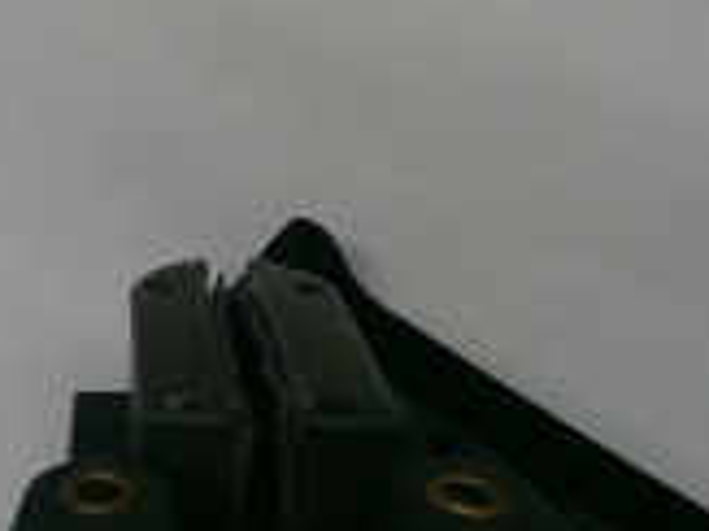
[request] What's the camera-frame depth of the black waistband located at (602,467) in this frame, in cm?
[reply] Maybe 10.3 centimetres.
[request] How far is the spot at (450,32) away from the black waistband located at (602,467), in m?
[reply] I'd say 0.075 metres.
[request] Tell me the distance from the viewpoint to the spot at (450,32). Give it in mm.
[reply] 152 millimetres, roughly.
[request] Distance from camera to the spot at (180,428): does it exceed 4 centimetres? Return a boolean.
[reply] true
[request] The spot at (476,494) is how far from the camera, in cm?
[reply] About 7.4 centimetres from the camera.
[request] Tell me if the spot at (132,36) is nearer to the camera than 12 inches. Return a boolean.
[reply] true
